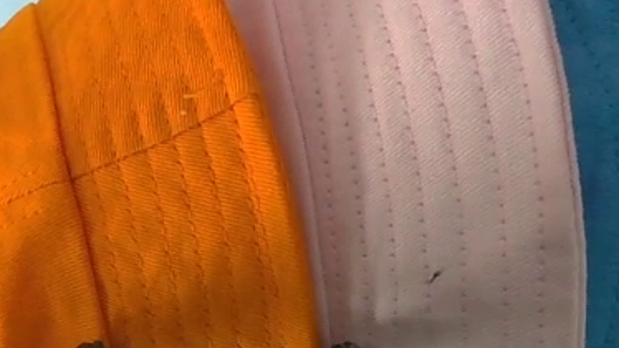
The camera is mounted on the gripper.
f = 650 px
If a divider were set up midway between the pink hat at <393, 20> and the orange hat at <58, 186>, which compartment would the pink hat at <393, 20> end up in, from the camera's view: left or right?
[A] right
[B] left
[A]
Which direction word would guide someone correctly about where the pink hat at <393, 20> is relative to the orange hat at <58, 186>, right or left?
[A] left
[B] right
[B]
